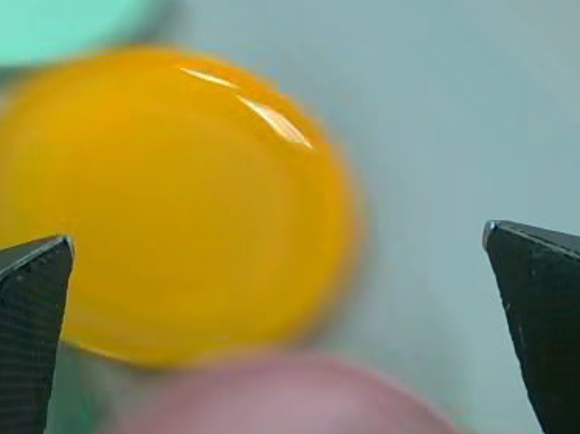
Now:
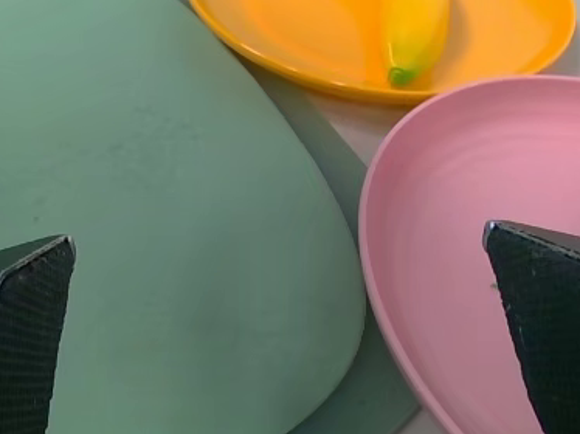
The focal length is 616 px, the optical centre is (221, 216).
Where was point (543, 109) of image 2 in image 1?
[319, 382]
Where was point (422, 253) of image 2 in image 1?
out of view
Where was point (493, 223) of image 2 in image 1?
on the gripper
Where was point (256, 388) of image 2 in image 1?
out of view
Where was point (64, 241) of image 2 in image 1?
on the gripper
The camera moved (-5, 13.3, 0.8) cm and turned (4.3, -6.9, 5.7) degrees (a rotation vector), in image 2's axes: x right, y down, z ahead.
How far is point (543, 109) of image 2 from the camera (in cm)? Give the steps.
In image 1: (319, 382)
Lens distortion: small
Corrected for the turn = (319, 382) rotated by (-4.3, 6.9, -5.7) degrees = (420, 423)
Shift in y = 423 - 109 = 314 px
Pixels from centre = 423 - 216 = 207 px
Depth = (focal length * move down - pixels from centre * move ahead) / shift = (616 * 13.3 - 207 * 0.8) / 314 = (8192.8 - 165.6) / 314 = 8027.2 / 314 = 25.6 cm
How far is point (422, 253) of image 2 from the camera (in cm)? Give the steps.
In image 1: out of view, so can't triangulate
Estimated depth: about 21.4 cm
